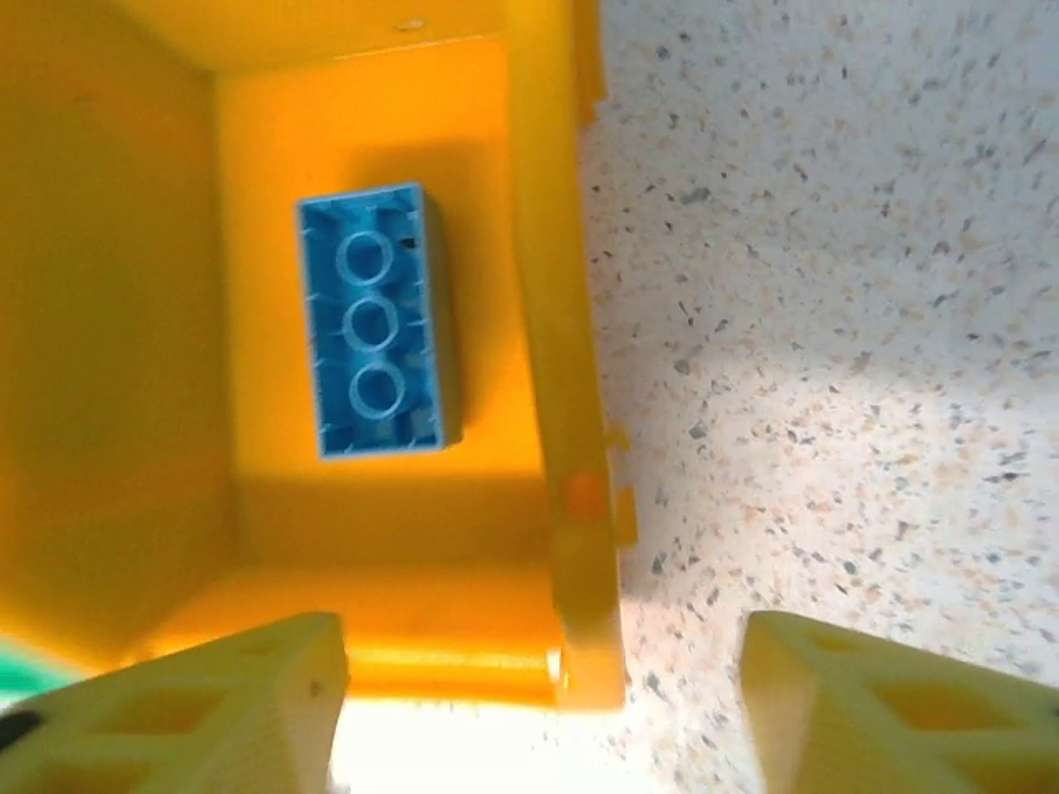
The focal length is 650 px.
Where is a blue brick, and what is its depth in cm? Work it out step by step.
Pixel: (376, 285)
Edge pixels: (367, 191), (392, 451)
Apparent size = √((392 - 367)² + (451 - 191)²) = 261 px
True size ≈ 6.3 cm
Depth = focal length · true size / apparent size = 650 · 6.3 / 261 = 15.7 cm
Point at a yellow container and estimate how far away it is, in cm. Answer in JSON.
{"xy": [174, 511], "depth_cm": 16.1}
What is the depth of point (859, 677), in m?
0.069
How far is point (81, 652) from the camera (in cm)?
13.2
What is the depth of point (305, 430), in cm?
18.3
